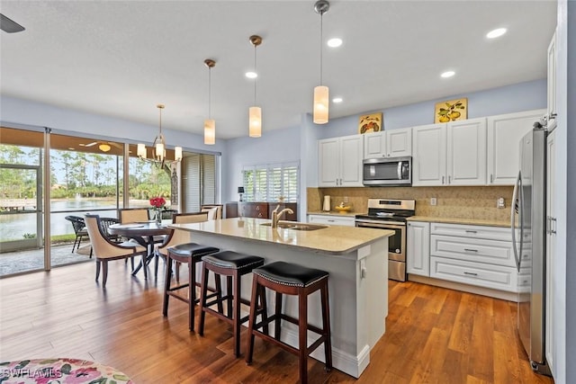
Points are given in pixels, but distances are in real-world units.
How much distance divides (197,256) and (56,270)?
3328 millimetres

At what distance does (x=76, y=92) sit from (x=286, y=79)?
9.42 ft

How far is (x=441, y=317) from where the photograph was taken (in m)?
2.66

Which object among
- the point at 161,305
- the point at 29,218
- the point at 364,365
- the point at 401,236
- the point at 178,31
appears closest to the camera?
the point at 364,365

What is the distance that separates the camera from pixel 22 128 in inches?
157

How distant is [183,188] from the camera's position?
6.99m

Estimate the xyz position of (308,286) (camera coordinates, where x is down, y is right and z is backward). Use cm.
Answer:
(60, 13, -171)

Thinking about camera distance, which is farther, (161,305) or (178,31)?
(161,305)

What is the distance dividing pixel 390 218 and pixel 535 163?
82.4 inches

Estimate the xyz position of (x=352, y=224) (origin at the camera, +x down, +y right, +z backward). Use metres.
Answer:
(0.50, 1.00, -4.15)

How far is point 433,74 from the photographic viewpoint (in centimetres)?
312

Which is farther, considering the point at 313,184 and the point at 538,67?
the point at 313,184

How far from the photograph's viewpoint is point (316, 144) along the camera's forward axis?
4.93 m

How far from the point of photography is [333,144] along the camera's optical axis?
4711 millimetres

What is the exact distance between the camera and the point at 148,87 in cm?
351

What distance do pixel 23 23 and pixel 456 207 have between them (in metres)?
5.10

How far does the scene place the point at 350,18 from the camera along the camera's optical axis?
212cm

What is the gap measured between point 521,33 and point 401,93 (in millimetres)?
1481

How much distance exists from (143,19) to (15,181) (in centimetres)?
390

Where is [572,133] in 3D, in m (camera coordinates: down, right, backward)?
(-0.24, 1.16, -1.09)

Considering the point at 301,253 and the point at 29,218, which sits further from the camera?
the point at 29,218

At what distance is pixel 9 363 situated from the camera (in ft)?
3.46

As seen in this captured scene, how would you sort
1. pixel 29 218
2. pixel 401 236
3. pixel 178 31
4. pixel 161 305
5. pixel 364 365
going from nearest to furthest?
1. pixel 364 365
2. pixel 178 31
3. pixel 161 305
4. pixel 401 236
5. pixel 29 218
